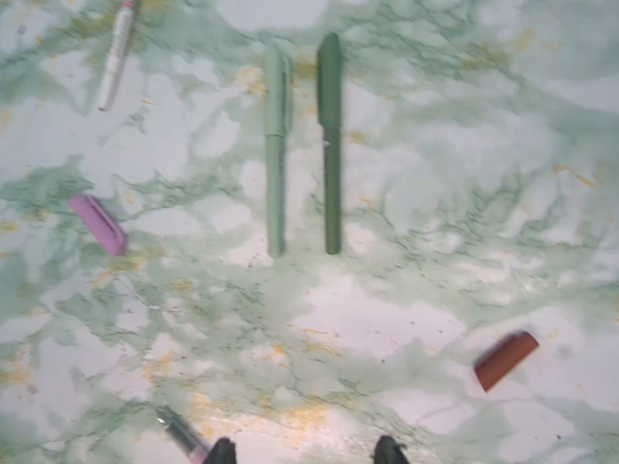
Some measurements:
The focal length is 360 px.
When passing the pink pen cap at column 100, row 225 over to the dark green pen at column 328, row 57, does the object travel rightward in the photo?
yes

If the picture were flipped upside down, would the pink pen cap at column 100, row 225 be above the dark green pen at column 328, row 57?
yes

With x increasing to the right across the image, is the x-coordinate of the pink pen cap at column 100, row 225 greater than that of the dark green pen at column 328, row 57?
no

